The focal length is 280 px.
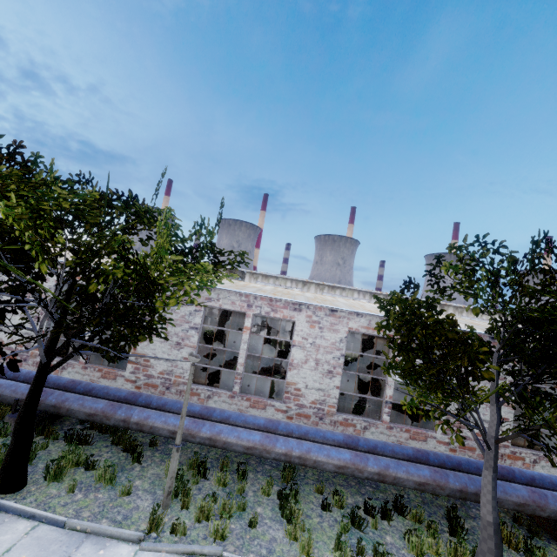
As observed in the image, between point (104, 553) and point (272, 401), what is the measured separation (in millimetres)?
6395

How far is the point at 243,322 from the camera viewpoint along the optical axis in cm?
2320

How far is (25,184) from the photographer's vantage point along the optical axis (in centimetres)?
462

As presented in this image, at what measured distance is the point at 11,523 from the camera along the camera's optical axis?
5156 millimetres

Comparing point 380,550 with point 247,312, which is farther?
point 247,312

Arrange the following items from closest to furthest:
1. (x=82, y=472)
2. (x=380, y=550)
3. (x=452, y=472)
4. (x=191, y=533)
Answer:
(x=191, y=533) < (x=380, y=550) < (x=82, y=472) < (x=452, y=472)

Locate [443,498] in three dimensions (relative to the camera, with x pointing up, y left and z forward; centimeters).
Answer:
(-650, -488, 823)

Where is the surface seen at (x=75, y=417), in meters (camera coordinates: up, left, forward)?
(-3.80, 5.56, 7.62)

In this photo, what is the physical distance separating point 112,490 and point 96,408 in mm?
2155

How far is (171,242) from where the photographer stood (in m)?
6.81

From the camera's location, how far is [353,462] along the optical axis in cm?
714

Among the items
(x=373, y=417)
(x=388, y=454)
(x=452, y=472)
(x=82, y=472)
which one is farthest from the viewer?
(x=373, y=417)

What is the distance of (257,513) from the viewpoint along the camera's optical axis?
6.11 m

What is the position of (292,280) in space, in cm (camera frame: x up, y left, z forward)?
(-26, -172, 3334)

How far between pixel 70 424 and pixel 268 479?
6444 millimetres

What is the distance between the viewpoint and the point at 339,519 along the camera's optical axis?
6.68 metres

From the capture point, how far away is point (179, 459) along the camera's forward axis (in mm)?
7898

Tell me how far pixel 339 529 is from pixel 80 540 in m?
5.25

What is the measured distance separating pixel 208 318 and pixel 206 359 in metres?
14.1

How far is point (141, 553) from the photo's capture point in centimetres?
502

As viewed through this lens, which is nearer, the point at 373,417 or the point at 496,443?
the point at 496,443

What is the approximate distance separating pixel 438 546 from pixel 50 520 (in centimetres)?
792

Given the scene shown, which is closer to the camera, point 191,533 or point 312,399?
point 191,533
